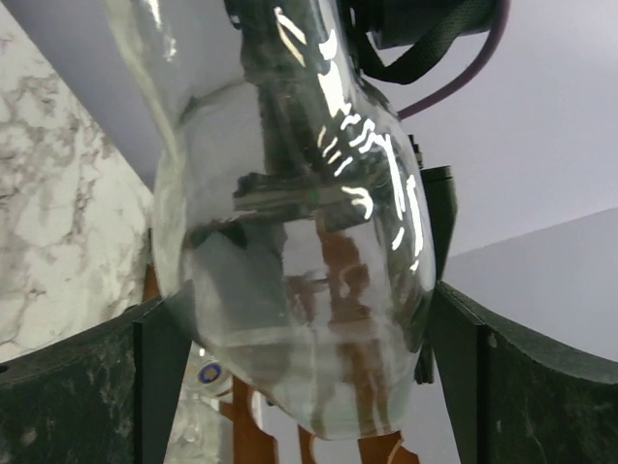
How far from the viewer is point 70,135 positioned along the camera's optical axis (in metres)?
0.469

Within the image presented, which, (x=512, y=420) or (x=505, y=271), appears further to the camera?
(x=505, y=271)

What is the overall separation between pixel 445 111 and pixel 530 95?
12.9 centimetres

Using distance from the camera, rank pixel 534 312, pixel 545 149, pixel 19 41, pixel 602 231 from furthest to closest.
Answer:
pixel 602 231
pixel 534 312
pixel 545 149
pixel 19 41

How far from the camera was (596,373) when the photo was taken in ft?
0.206

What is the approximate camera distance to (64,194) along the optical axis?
0.432 metres

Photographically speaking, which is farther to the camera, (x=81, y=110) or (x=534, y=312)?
(x=534, y=312)

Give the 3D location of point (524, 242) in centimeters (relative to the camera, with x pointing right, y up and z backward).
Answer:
(43.8, -2.1, -83.5)

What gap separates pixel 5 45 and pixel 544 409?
1.709ft

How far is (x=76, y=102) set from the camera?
0.500 meters

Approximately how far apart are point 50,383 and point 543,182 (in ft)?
2.708

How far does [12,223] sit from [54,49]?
0.257 m

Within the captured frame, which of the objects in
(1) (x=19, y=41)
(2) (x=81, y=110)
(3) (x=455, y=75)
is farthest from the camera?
(3) (x=455, y=75)

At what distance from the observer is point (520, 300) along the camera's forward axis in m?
0.765

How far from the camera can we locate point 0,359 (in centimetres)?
31.2

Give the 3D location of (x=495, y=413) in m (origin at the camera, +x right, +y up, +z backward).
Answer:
(0.039, -0.038, -0.086)

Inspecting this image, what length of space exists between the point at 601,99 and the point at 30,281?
30.46 inches

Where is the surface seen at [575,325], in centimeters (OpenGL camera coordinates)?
(46.5, -16.3, -70.6)

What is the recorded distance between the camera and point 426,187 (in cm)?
15.9

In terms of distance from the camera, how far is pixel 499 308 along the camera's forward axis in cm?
76.9

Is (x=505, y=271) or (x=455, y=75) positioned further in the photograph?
(x=505, y=271)

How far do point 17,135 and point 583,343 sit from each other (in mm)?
835

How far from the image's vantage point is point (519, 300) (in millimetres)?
765
